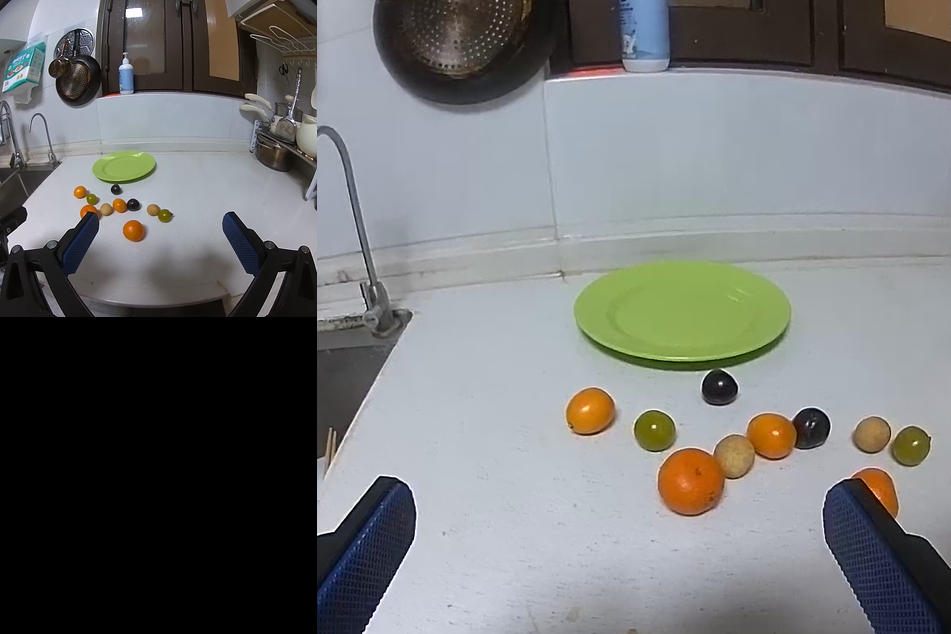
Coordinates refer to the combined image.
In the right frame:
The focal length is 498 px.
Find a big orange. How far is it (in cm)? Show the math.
Location: (691, 482)
Endpoints: (657, 482), (723, 482)
Span in the image = 723 - 657 = 66 px
True span ≈ 4.0 cm
Distance = focal length × true span / span in the image = 498 × 4.0 / 66 = 30.2 cm
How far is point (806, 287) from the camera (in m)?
0.565
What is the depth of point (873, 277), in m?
0.588
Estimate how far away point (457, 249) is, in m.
0.614
